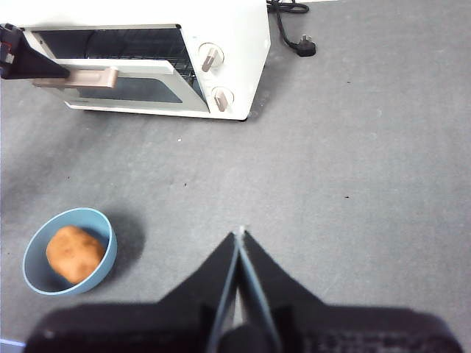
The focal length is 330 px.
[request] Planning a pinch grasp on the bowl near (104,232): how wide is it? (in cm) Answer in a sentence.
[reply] From the image, the width of the bowl near (104,232) is estimated at 11.9 cm.
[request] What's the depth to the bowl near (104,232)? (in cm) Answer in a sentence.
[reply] The bowl near (104,232) appears at a camera distance of 47.5 cm.
